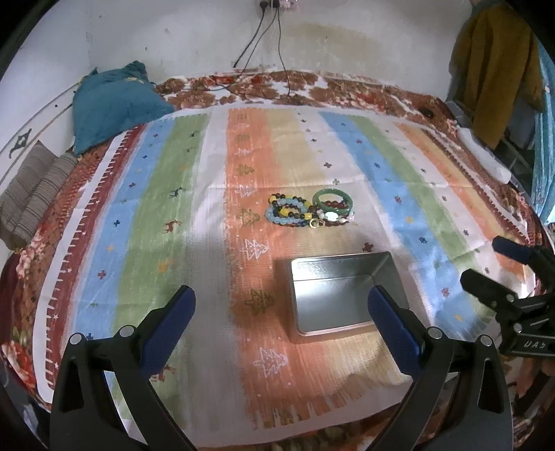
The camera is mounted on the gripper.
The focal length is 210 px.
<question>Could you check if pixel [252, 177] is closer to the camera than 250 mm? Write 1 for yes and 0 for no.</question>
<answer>0</answer>
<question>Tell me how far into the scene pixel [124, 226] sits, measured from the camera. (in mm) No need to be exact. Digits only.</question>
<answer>324</answer>
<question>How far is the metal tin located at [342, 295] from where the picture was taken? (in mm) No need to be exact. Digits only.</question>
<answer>282</answer>
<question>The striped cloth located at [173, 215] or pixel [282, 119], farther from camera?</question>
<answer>pixel [282, 119]</answer>
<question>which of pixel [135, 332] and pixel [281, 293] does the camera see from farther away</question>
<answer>pixel [281, 293]</answer>
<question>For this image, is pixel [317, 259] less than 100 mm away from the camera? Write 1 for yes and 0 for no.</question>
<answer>0</answer>
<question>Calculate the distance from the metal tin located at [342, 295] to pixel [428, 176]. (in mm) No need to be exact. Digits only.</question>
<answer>485</answer>
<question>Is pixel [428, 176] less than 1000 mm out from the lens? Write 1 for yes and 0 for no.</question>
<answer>1</answer>
